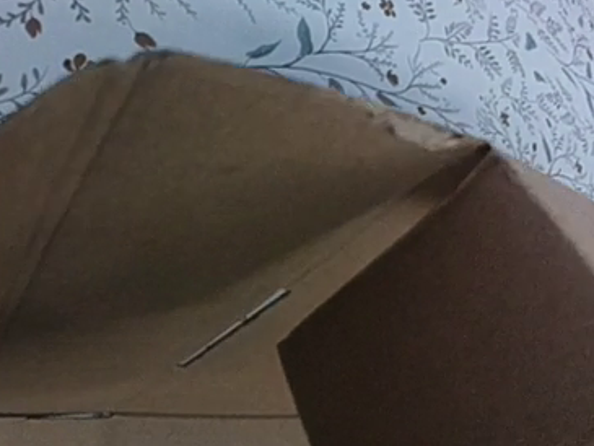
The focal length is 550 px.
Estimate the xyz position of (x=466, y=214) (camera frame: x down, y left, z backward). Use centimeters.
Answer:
(-0.2, -3.0, -9.4)

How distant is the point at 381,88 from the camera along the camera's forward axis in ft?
1.166

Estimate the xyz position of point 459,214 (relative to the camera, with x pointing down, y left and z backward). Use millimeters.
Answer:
(-2, -29, -95)

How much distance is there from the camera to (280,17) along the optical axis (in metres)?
0.317

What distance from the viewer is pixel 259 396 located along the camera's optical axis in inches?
9.59

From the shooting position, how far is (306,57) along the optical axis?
0.322 m

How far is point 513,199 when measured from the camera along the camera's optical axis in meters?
0.088

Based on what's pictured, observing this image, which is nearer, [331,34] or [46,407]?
[46,407]

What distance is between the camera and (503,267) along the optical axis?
3.36 inches

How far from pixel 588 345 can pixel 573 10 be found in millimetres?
700

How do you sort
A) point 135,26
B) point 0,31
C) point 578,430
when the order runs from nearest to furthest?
point 578,430, point 0,31, point 135,26

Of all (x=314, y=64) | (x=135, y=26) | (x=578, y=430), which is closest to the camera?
(x=578, y=430)

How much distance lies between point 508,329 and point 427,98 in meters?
0.327

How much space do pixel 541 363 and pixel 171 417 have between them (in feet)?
0.625

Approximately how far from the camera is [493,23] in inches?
18.63

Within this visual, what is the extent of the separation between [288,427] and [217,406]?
0.046m

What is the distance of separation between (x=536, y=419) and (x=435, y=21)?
0.400 metres

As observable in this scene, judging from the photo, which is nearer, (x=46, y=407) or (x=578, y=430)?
(x=578, y=430)

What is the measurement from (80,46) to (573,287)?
237 mm

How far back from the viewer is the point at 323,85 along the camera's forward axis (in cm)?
32.5

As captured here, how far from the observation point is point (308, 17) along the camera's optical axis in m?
0.331

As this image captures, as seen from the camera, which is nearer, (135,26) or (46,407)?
(46,407)

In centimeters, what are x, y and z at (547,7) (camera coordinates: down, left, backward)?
(-24.6, -29.4, -56.8)
